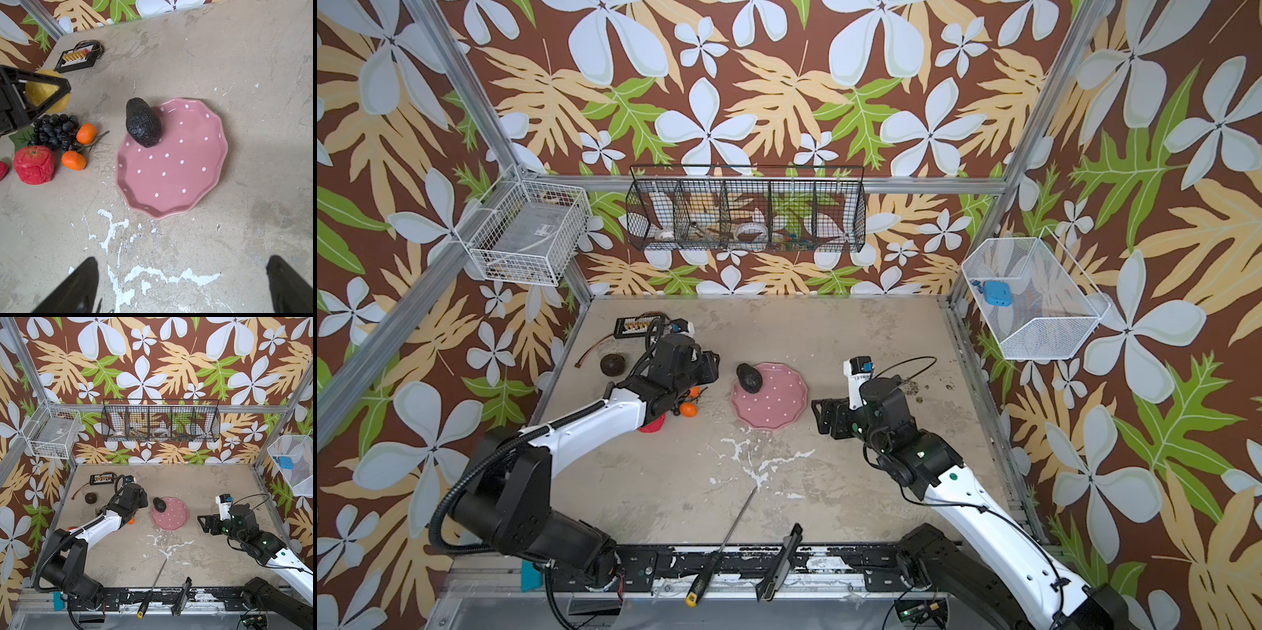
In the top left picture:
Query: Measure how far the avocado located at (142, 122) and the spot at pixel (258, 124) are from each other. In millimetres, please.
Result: 181 mm
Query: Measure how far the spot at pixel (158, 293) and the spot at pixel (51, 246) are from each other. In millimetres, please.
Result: 229 mm
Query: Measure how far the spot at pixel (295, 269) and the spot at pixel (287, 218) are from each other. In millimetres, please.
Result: 53 mm
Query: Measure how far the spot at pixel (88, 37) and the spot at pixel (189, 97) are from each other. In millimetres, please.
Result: 467 mm
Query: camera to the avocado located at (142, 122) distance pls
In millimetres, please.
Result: 329 mm
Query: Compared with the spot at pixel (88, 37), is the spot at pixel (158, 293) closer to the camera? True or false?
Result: true
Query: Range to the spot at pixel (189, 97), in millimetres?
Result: 384 mm
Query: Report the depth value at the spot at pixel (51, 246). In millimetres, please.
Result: 403 mm
